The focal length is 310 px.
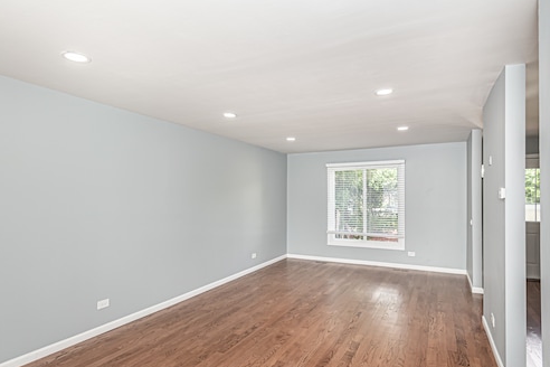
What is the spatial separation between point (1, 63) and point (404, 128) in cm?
445

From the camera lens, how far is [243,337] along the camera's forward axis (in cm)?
316

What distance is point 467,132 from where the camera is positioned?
15.5 feet

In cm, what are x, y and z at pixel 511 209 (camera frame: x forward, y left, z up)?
(231, -181, -20)

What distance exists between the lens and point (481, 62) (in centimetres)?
229

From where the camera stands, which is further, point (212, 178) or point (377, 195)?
point (377, 195)

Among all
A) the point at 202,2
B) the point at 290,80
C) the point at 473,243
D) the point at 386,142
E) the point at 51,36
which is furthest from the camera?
the point at 386,142

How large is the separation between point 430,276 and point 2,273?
5.82 m

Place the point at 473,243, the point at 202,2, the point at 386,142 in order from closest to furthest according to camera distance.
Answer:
the point at 202,2 → the point at 473,243 → the point at 386,142

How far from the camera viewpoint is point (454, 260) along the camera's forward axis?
555 centimetres

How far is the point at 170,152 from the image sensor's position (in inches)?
166

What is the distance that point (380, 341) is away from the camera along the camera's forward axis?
3.02 meters

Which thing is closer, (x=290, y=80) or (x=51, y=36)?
(x=51, y=36)

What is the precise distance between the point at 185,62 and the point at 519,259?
292cm

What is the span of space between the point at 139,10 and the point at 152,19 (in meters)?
0.09

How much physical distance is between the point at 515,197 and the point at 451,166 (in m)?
3.63

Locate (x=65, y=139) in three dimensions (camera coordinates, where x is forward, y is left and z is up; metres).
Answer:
(3.08, 2.04, 0.43)

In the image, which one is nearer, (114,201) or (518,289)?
(518,289)

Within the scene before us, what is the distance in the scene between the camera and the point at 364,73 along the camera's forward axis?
251 cm

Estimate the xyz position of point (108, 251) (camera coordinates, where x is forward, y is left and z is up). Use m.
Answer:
(3.41, 1.82, -0.75)

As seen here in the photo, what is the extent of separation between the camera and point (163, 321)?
3586 mm

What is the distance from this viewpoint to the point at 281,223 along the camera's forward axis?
6.96 metres

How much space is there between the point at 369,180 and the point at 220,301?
385 centimetres
